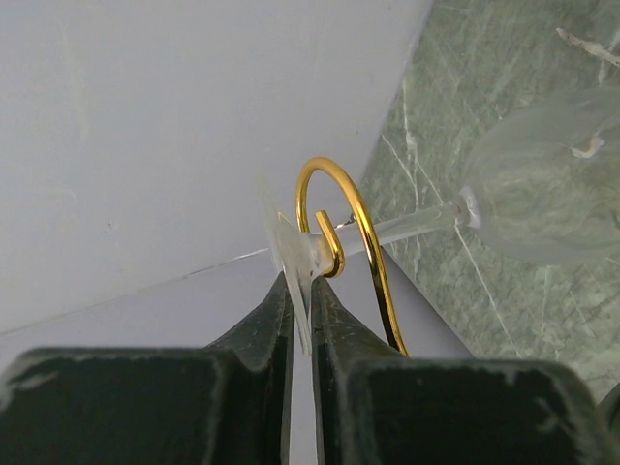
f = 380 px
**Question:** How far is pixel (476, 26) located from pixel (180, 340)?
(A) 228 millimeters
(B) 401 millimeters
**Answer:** (B)

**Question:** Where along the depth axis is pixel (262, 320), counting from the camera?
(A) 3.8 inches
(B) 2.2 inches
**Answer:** (A)

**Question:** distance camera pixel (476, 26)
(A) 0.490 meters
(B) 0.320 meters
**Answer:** (B)

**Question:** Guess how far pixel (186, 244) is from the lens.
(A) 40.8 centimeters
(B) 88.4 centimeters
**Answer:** (A)

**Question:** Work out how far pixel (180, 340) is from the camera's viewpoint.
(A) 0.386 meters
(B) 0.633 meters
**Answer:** (A)

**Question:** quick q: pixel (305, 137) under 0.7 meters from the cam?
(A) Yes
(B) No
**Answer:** (A)

